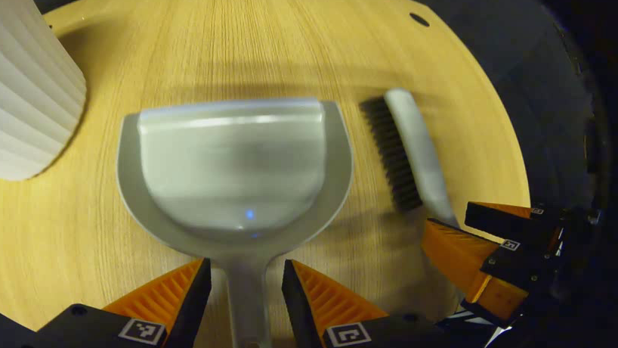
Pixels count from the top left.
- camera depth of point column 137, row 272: 131 mm
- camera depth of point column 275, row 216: 157 mm
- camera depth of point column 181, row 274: 101 mm
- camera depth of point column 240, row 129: 158 mm
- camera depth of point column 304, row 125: 169 mm
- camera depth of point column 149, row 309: 70 mm
